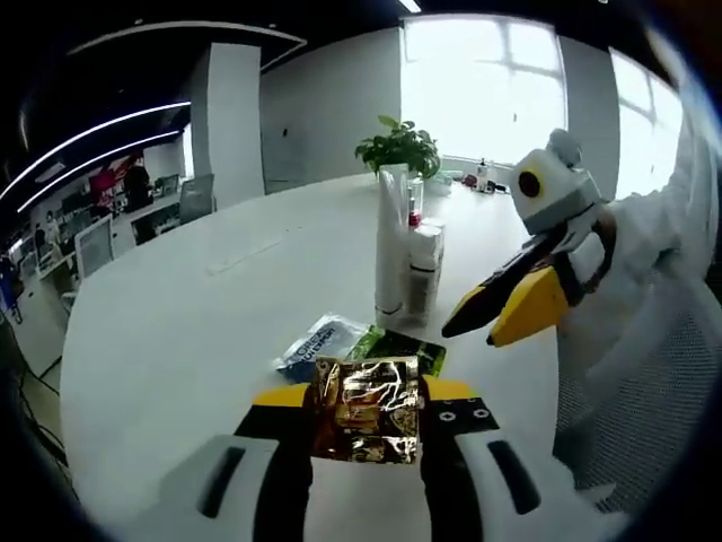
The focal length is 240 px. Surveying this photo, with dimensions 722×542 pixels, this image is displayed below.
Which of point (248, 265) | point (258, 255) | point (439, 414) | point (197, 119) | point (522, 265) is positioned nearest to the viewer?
point (439, 414)

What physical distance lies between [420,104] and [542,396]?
265.6 centimetres

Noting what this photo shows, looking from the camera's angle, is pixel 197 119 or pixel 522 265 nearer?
pixel 522 265

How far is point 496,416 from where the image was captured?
16.8 centimetres

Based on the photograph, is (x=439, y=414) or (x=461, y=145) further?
(x=461, y=145)

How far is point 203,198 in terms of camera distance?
63.40 inches

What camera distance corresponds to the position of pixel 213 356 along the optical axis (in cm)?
23.4

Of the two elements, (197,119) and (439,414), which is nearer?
(439,414)

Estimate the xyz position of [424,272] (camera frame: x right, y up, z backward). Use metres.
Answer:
(0.061, -0.001, -0.245)

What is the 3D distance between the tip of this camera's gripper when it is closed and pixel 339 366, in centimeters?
1.3

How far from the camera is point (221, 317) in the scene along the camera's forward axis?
296mm

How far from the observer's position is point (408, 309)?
274 millimetres

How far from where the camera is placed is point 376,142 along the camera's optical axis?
3.065 ft

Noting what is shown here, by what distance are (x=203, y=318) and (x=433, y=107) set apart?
8.518 ft

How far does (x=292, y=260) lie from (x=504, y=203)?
3.179 ft

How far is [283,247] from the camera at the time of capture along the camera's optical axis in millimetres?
501

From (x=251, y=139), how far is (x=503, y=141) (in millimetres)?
2802

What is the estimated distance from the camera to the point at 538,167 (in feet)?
0.46

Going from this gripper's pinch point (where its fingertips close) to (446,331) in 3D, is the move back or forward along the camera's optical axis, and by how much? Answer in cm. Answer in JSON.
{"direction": "forward", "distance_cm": 4.0}

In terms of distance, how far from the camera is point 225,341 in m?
0.26

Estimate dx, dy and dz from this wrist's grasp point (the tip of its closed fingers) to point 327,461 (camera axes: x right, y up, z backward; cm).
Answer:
(-2.8, -10.2, -2.0)

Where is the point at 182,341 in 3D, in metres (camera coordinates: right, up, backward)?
(-0.255, -0.097, -0.246)

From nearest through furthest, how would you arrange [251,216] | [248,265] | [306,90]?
[248,265] → [251,216] → [306,90]

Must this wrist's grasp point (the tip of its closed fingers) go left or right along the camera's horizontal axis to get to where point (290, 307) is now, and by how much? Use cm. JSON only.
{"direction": "left", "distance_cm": 10.4}

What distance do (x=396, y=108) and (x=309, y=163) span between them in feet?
4.44

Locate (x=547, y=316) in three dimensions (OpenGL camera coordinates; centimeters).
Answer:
(8.4, -2.1, -8.5)

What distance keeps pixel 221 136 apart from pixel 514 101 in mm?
3101
